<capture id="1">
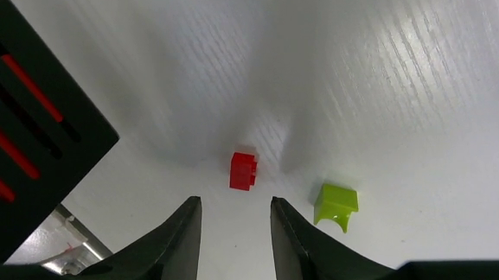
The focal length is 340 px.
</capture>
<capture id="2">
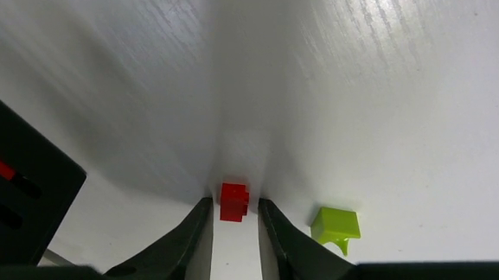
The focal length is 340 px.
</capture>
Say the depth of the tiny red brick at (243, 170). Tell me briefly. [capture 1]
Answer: Roughly 15.5 centimeters.
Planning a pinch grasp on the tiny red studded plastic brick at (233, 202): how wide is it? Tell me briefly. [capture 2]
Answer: It's about 1.2 centimeters across.
